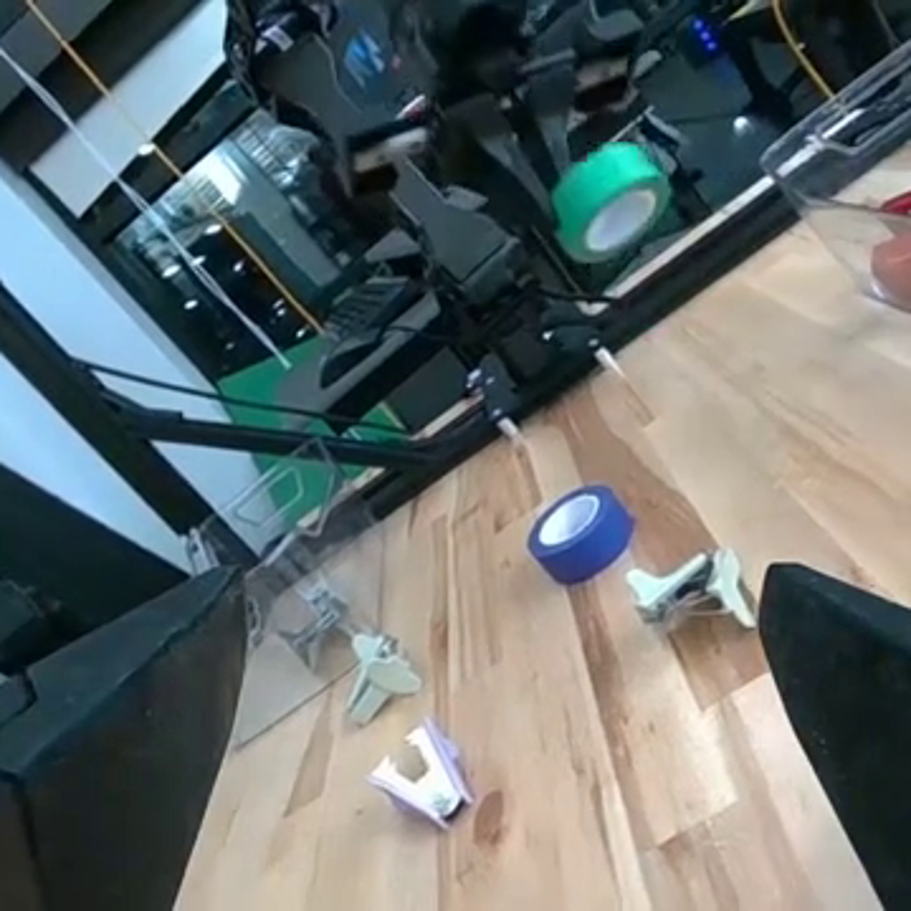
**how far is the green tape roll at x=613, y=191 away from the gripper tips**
34.1 centimeters

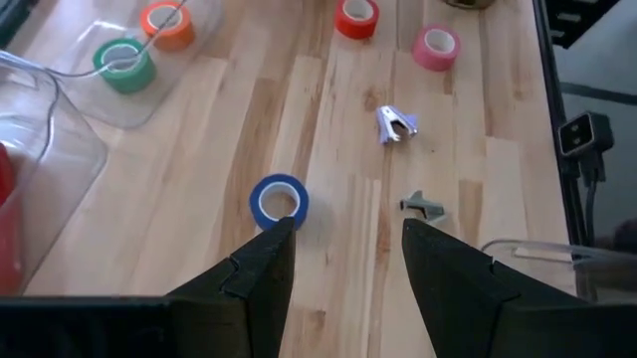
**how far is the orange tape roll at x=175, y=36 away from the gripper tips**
41.5 centimeters

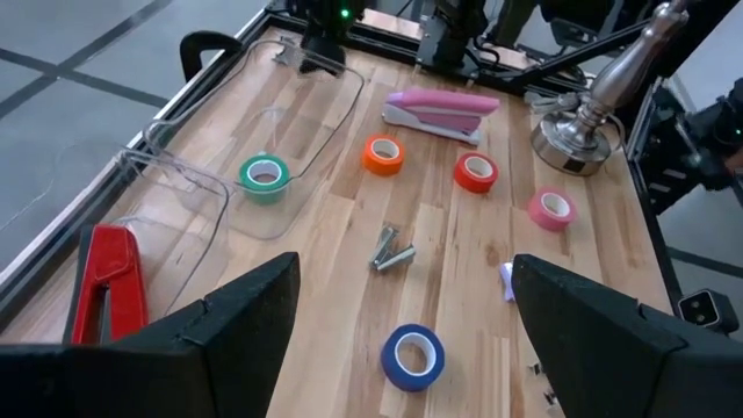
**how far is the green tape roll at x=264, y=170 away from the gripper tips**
41.7 centimeters

